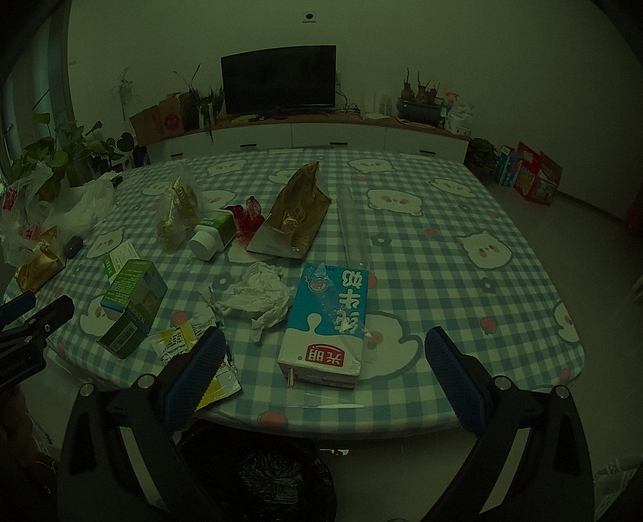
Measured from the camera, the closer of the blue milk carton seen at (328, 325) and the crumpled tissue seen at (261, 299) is the blue milk carton.
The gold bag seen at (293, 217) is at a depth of 12.3 in.
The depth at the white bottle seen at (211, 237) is 11.5 in.
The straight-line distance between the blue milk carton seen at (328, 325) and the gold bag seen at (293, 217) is 6.4 in.
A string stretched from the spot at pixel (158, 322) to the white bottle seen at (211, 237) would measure 5.0 in.
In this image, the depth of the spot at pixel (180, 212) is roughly 12.4 in.
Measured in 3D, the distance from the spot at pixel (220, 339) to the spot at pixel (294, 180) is 10.3 in.
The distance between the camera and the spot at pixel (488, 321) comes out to 9.6 in.
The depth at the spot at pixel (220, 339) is 3.8 in.
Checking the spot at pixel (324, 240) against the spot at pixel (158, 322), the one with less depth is the spot at pixel (158, 322).
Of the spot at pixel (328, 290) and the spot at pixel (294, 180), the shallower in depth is the spot at pixel (328, 290).
